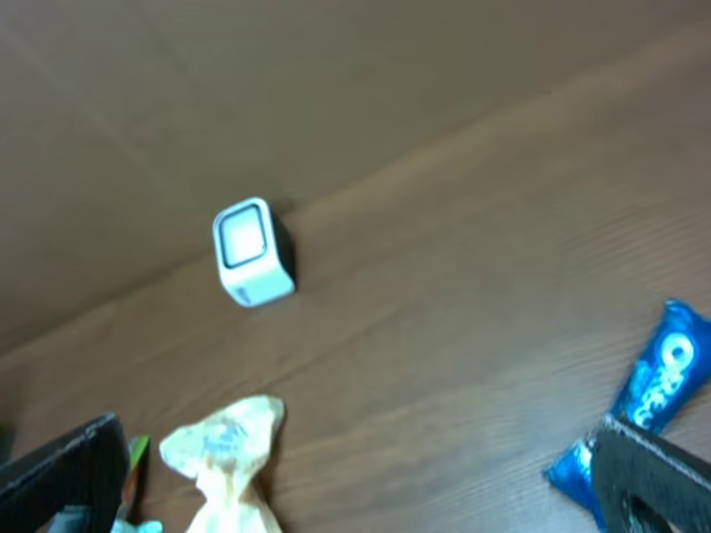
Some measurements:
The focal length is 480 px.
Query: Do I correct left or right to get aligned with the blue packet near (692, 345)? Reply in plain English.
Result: Aligning the TCP with the blue packet near (692, 345) requires a shift to the right.
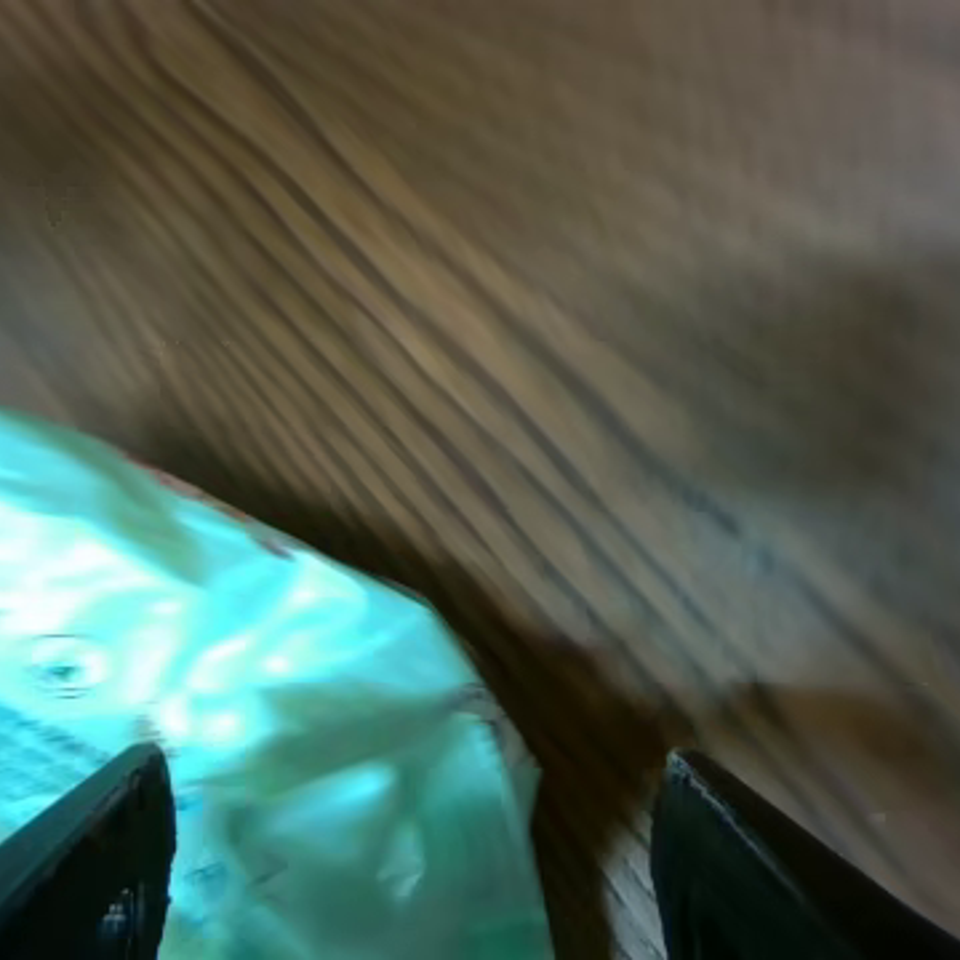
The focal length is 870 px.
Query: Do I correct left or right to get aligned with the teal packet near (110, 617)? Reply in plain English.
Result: Aligning the TCP with the teal packet near (110, 617) requires a shift to the left.
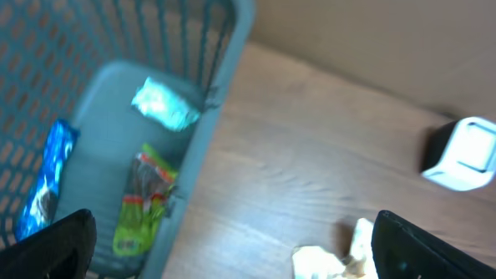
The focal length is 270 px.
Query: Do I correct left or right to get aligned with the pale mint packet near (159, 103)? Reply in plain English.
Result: Aligning the TCP with the pale mint packet near (159, 103) requires a shift to the left.
